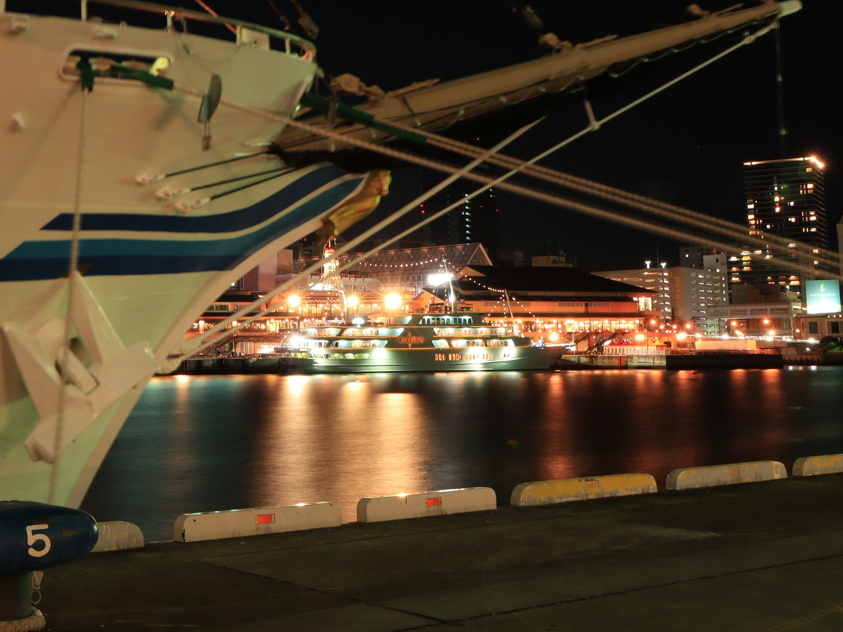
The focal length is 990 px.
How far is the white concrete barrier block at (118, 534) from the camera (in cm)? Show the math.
Endpoints: (92, 548), (144, 544)
Real size ≈ 39.9 cm
Size in pixels = sqrt((144 - 92)^2 + (548 - 544)^2) = 52 px
Distance = focal length * real size / size in pixels = 990 * 39.9 / 52 = 759.6 cm
